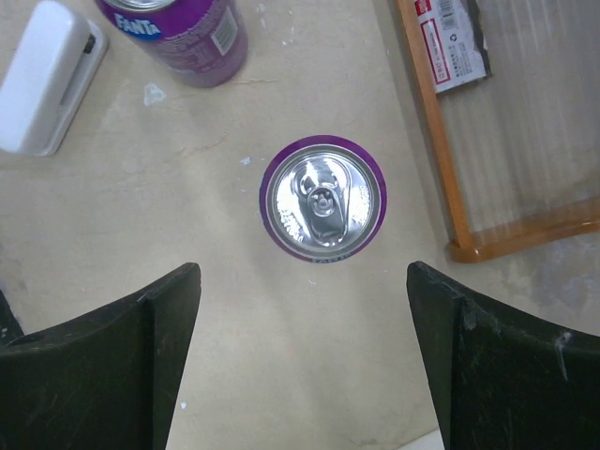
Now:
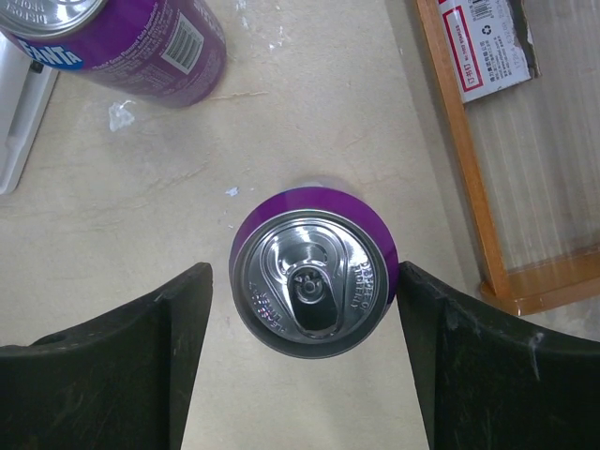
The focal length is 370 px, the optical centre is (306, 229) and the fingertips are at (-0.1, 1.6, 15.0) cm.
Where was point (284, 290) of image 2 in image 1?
[304, 207]
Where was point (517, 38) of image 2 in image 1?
[476, 45]
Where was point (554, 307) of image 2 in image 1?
[504, 254]
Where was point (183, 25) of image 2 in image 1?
[228, 15]
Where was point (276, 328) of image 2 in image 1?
[296, 237]
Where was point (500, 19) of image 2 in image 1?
[463, 30]
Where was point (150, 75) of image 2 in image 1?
[199, 51]
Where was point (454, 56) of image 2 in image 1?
[428, 56]
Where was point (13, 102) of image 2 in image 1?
[68, 75]
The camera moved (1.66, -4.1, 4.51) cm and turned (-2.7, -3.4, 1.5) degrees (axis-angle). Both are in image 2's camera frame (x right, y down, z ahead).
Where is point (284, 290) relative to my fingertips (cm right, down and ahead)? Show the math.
Same point in image 1: (304, 207)
Lens distortion: small
Corrected for the turn = (304, 207) rotated by (2.7, 3.4, -1.5) degrees = (325, 189)
Parallax in y = 189 - 290 = -101 px
Pixels from centre = 189 - 229 = -40 px
Depth = (focal length * move down - pixels from centre * move ahead) / parallax = (370 * (-4.1) - (-40) * 4.51) / (-101) = (-1517 - (-180.4)) / (-101) = -1336.6 / (-101) = 13.2 cm
Right of the camera = (x - centre x) * depth / focal length = (284 - 306) * 13.2 / 370 = -0.8 cm
Down from the camera = (y - centre y) * depth / focal length = (290 - 229) * 13.2 / 370 = 2.2 cm
Offset = (right, down, depth) - fingertips = (-0.8, 2.2, 13.2) - (-0.1, 1.6, 15.0) = (-0.7, 0.6, -1.8) cm
Between the fingers? yes
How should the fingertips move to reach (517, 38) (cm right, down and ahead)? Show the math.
Same point in image 1: (476, 45)
Lens distortion: small, but the shift is too small to rely on once the turn is undone
Depth: about 19.1 cm
Right of the camera: about 11.1 cm
Down from the camera: about -10.0 cm
Offset = (right, down, depth) - fingertips = (11.1, -10.0, 19.1) - (-0.1, 1.6, 15.0) = (11.2, -11.6, 4.1) cm
Between the fingers? no
